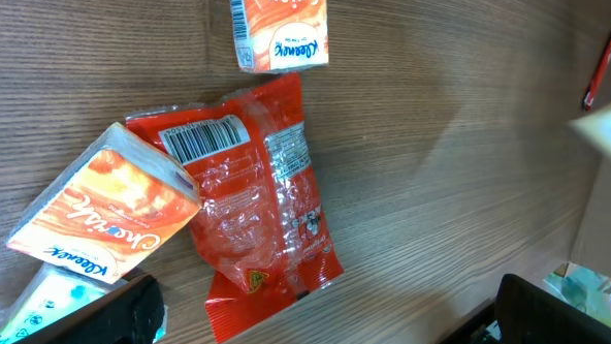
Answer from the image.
[request] Which way should I slide the picture under the crop box to centre the orange carton at (119,202), right or left?
[reply] right
[request] If a curtain were drawn across the photo starting from the left edge, would the orange carton at (119,202) be hidden before the centre is?
[reply] yes
